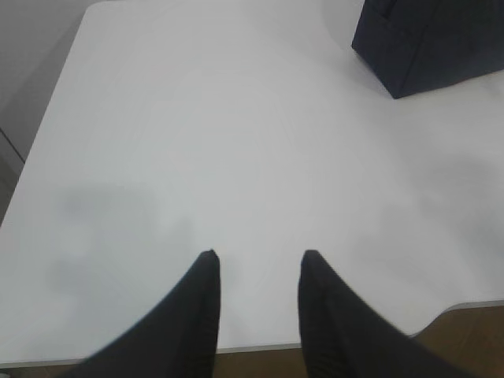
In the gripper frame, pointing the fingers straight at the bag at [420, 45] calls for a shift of 19.4 cm right and 5.5 cm up.
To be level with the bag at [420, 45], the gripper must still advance 38.7 cm.
